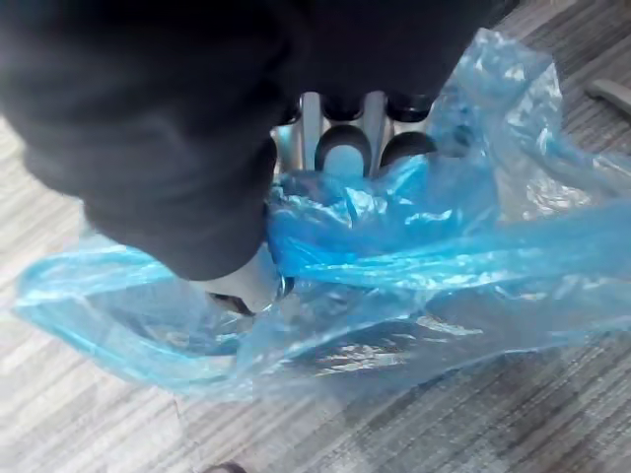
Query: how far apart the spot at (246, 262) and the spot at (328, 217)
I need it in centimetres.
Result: 2.8 cm.
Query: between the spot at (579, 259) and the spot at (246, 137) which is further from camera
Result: The spot at (579, 259).
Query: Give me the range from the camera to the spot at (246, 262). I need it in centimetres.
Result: 8.5 cm.
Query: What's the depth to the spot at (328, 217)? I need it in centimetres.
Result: 8.9 cm.
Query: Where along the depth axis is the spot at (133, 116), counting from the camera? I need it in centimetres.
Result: 4.1 cm.
